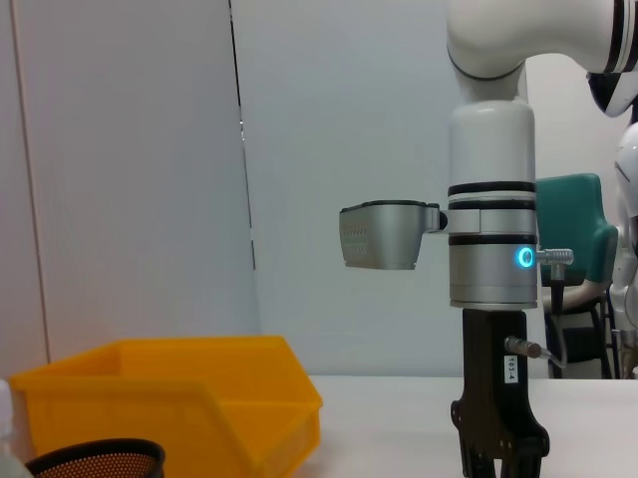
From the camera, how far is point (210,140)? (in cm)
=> 81.6
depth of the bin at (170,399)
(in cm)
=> 44.3
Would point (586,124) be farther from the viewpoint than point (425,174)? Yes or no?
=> yes
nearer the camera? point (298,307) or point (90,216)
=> point (90,216)
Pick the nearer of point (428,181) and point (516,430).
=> point (516,430)
